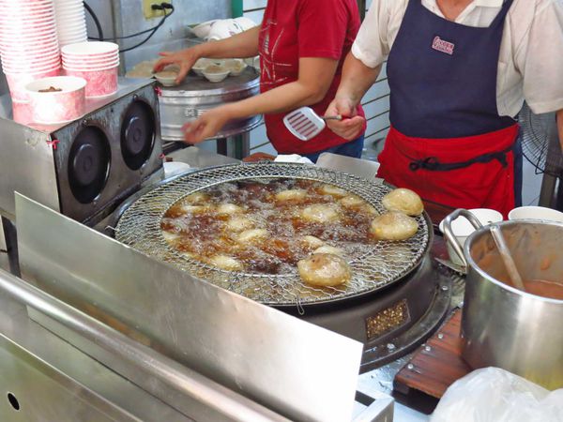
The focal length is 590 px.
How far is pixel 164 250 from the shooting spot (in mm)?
1454

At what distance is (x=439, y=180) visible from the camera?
89.7 inches

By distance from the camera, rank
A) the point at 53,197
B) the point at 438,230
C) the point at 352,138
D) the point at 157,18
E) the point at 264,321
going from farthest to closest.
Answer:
the point at 157,18, the point at 352,138, the point at 438,230, the point at 53,197, the point at 264,321

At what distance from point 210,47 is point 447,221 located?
7.77 feet

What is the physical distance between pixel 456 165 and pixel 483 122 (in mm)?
185

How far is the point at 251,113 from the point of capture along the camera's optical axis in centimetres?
263

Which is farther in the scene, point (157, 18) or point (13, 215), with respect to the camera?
point (157, 18)

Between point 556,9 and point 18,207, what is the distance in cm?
175

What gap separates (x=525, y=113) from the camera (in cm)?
291

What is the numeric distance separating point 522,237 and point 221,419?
28.8 inches

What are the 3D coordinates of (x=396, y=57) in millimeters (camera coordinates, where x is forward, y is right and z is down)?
(2318, 449, -600)

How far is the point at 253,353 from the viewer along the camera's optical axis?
102cm

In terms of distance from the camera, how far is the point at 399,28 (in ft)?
7.55

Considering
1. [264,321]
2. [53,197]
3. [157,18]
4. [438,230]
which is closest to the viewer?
[264,321]

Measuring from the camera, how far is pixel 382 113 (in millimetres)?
6414

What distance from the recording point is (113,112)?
5.29 ft

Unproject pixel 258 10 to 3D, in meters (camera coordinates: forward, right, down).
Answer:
(4.38, -0.17, -1.48)

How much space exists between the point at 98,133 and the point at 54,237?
0.41 meters

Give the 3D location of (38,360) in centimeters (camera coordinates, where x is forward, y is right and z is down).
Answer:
(138, -56, 35)

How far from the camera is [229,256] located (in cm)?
149

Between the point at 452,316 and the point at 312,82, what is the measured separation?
58.9 inches

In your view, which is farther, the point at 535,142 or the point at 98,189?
the point at 535,142
